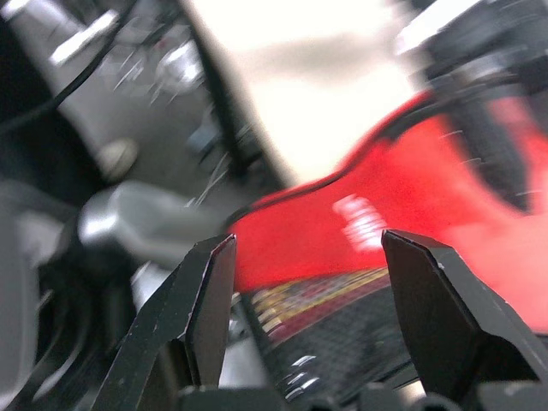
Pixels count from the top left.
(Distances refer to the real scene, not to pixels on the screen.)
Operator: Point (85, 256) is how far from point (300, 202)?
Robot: 20.8 cm
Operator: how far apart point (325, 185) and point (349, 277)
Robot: 6.0 cm
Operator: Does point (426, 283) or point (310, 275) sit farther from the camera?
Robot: point (310, 275)
